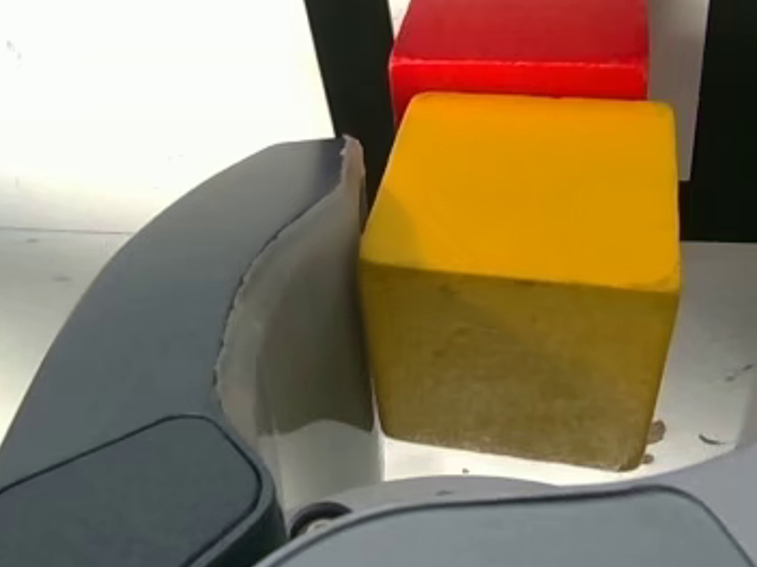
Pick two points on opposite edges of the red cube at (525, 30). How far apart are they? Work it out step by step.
Actual size ≈ 4.0 cm
Edge pixels: (394, 38), (647, 23)
Size in the image = sqrt((647 - 394)^2 + (38 - 23)^2) = 253 px
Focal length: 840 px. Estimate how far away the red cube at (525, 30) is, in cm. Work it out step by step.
Distance from the camera = focal length * actual size / size in the image = 840 * 4.0 / 253 = 13.3 cm
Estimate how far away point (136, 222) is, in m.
0.237
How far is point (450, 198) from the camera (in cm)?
11.3
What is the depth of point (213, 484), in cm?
6.9
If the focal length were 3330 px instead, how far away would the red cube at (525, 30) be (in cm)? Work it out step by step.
Distance from the camera = focal length * actual size / size in the image = 3330 * 4.0 / 253 = 52.6 cm
